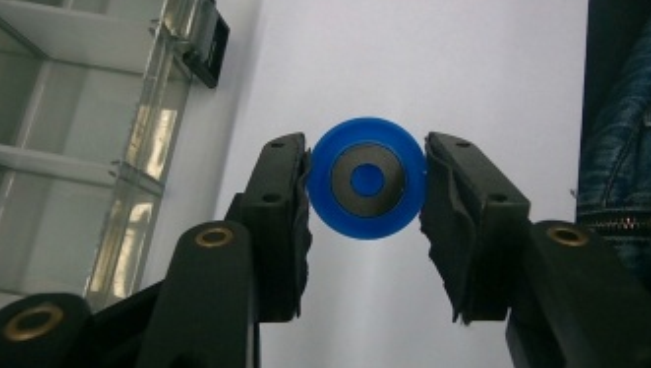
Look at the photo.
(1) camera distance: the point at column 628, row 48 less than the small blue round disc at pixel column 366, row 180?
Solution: No.
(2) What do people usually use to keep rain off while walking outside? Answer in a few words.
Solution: An umbrella or a raincoat
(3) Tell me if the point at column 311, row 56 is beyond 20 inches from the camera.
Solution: No.
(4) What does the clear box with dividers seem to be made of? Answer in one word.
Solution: Plastic
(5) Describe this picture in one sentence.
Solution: A black two-fingered gripper holds a round blue object with a dark ring on it above a pale surface, with a clear compartment box on the left and some denim on the right.
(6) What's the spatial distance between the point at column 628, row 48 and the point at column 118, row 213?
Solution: 12.3 inches.
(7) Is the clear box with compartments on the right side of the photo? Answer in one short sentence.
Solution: No, the clear box is on the left side.
